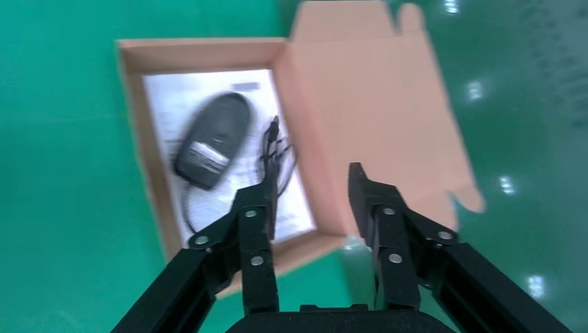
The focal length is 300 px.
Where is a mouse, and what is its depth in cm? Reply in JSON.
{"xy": [211, 139], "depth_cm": 32.5}
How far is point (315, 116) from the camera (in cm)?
35.9
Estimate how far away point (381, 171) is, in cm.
38.5
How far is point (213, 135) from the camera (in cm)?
32.7
